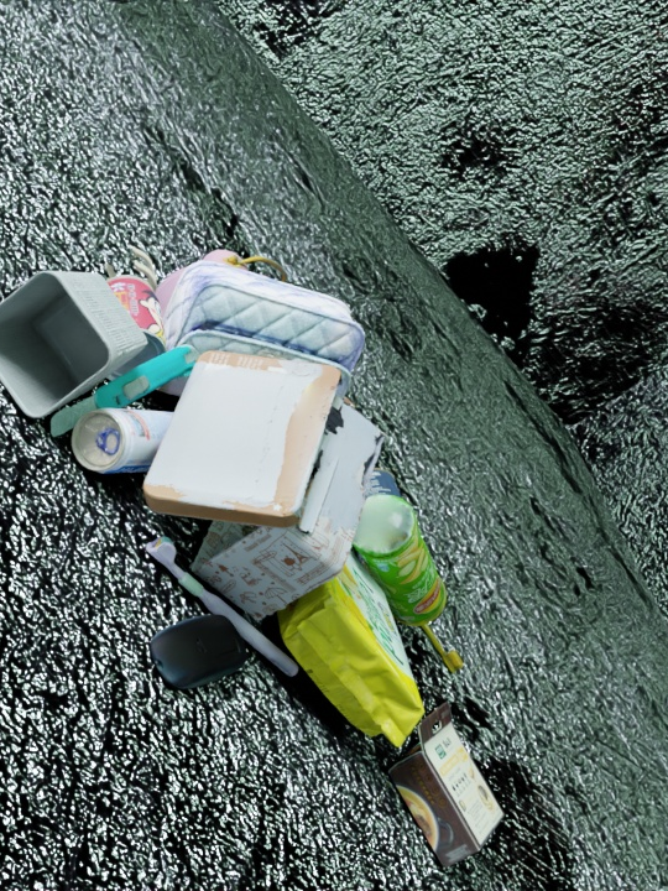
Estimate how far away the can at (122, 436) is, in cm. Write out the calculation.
Edges: (71, 435), (164, 435)
Real size across the line of sight ≈ 8.0 cm
Apparent size = 164 − 71 = 93 px
Focal length ≈ 1140 px
Distance = focal length × real size / apparent size = 1140 × 8.0 / 93 = 98.1 cm
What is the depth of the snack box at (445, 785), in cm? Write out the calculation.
Edges: (419, 725), (481, 848)
Real size across the line of sight ≈ 13.3 cm
Apparent size = √((481 − 419)² + (848 − 725)²) = 138 px
Distance = focal length × real size / apparent size = 1140 × 13.3 / 138 = 109.9 cm
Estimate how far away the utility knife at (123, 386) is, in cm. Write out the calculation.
Edges: (49, 428), (194, 353)
Real size across the line of sight ≈ 14.2 cm
Apparent size = √((194 − 49)² + (428 − 353)²) = 163 px
Distance = focal length × real size / apparent size = 1140 × 14.2 / 163 = 99.3 cm
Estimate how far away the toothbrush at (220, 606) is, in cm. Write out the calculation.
Edges: (152, 541), (294, 676)
Real size across the line of sight ≈ 16.7 cm
Apparent size = √((294 − 152)² + (676 − 541)²) = 196 px
Distance = focal length × real size / apparent size = 1140 × 16.7 / 196 = 97.1 cm
